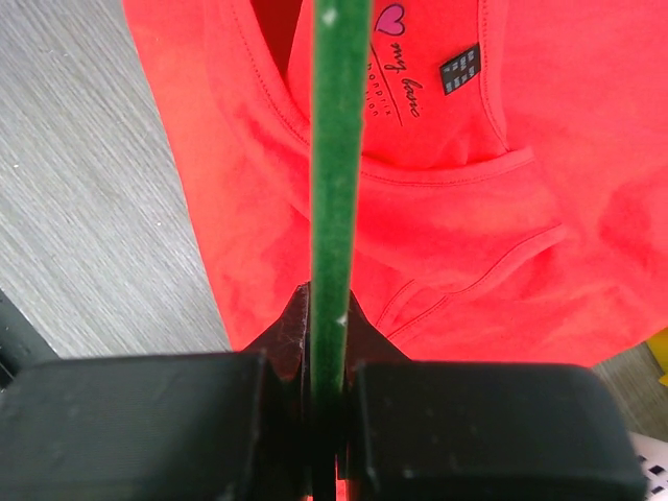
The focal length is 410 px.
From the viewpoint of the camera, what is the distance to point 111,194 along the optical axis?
26.1 cm

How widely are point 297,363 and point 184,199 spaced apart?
214mm

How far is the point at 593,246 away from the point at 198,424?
12.37 inches

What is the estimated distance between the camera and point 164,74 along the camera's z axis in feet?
0.808

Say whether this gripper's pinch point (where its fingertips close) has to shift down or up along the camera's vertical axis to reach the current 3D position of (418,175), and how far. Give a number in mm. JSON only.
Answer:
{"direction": "up", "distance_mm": 61}

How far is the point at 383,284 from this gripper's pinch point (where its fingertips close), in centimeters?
12.7

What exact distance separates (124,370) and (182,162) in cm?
24.3

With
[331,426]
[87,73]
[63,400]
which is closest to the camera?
[63,400]

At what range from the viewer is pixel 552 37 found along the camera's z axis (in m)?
0.269

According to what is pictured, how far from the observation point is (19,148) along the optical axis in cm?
25.4

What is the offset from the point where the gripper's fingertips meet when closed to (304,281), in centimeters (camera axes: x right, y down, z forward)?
(-1.8, 0.2, 11.7)

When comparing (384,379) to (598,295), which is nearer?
(384,379)

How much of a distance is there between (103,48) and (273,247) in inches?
6.40

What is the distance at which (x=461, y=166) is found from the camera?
24.6 centimetres

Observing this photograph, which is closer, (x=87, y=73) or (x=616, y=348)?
(x=87, y=73)

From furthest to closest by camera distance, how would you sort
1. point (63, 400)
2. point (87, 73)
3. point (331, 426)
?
1. point (87, 73)
2. point (331, 426)
3. point (63, 400)

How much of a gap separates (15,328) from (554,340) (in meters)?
0.376

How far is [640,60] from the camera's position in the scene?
275 millimetres

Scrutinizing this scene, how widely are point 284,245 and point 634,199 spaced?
0.241m

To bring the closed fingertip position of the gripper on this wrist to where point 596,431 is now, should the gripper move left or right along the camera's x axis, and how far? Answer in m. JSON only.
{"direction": "right", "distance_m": 0.023}

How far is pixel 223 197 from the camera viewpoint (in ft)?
0.844

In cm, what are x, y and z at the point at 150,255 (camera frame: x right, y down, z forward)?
(-12.1, 0.3, 26.7)

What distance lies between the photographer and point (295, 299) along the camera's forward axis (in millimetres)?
127

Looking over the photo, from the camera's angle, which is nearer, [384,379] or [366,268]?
[384,379]

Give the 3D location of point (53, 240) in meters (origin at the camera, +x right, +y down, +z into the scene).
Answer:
(-0.182, -0.006, 0.262)

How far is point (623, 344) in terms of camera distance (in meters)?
0.277

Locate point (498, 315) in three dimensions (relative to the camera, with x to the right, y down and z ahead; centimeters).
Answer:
(11.5, 4.6, 28.7)
